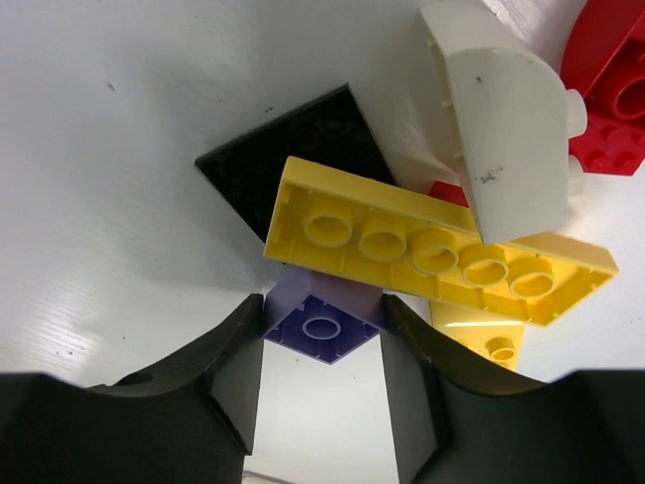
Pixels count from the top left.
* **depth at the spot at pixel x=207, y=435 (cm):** 8
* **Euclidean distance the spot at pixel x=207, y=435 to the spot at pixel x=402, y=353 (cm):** 5
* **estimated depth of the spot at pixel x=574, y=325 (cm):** 16
